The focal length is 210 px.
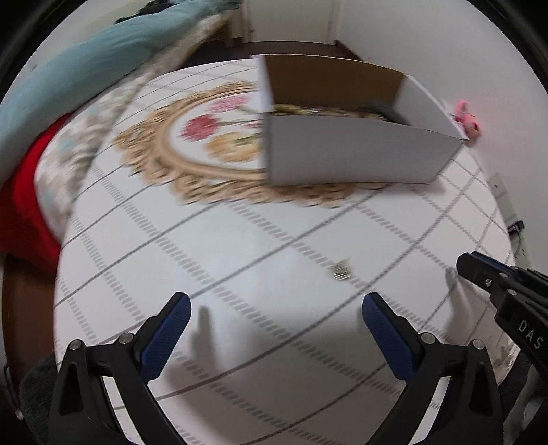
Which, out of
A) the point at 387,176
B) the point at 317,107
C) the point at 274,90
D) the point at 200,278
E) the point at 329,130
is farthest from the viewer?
the point at 317,107

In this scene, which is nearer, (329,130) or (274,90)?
(329,130)

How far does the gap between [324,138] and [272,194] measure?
63 mm

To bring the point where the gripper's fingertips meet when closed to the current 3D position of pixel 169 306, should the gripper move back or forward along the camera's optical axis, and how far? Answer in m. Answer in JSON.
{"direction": "back", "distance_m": 0.041}

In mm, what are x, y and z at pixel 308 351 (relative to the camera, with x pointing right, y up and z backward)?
(21, -78, -120)

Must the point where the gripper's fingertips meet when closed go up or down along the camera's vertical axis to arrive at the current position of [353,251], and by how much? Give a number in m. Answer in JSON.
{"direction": "up", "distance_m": 0.020}

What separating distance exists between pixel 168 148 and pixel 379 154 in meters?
0.202

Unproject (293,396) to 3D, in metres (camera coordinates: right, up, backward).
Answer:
(0.012, -0.108, -0.107)

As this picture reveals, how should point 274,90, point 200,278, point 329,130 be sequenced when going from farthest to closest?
point 274,90 > point 200,278 > point 329,130

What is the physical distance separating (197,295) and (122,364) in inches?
3.42

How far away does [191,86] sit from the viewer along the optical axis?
0.824ft

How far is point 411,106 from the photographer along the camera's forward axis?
17.3 cm

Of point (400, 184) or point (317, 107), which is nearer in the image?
point (400, 184)

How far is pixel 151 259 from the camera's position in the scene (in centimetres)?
14.3

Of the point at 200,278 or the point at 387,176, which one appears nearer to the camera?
the point at 200,278

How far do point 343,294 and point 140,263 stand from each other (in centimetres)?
15.5

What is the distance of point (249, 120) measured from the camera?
0.680 feet

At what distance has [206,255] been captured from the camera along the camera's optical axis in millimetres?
146

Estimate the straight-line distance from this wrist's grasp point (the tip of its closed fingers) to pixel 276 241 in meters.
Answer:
0.035

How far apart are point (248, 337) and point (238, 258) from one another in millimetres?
54

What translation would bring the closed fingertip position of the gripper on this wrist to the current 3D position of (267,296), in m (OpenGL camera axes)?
(-0.005, -0.008, -0.005)

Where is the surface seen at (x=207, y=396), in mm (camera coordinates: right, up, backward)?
(-46, -111, -105)

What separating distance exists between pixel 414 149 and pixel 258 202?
0.135 m

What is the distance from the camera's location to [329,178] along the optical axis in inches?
6.53

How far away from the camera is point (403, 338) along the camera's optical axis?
0.213 feet

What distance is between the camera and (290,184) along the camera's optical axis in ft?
0.554

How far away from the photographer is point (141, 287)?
13.4 centimetres
